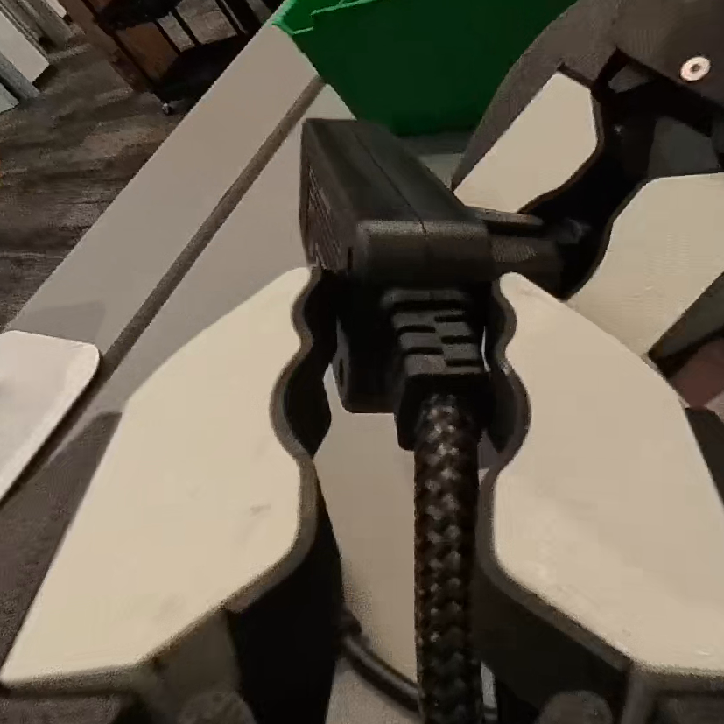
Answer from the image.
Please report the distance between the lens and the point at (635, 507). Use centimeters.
7.8 centimeters.
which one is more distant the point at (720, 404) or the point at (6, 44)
The point at (6, 44).
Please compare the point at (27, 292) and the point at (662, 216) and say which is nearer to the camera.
The point at (662, 216).
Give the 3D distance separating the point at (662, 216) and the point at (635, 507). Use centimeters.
9.0 centimeters.
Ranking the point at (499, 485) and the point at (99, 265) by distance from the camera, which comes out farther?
The point at (99, 265).
